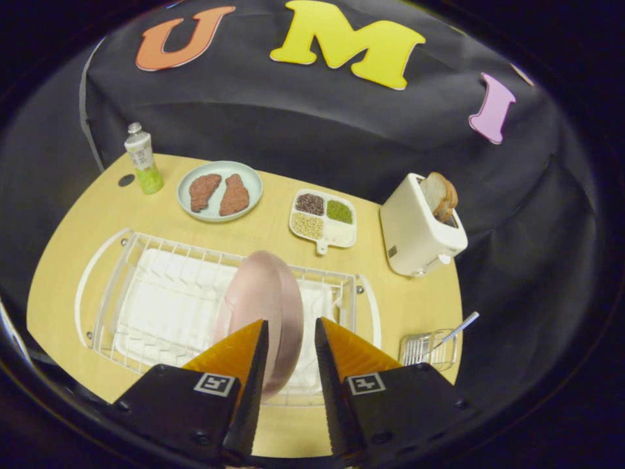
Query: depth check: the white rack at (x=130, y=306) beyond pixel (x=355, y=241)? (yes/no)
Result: no
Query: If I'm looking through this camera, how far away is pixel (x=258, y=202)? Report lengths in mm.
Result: 484 mm
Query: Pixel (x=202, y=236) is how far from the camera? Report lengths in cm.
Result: 38.7 cm
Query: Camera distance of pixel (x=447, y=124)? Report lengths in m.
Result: 0.409 m
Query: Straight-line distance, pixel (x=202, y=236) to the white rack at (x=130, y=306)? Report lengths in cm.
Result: 22.4 cm
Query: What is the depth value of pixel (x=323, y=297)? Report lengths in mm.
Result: 381 mm
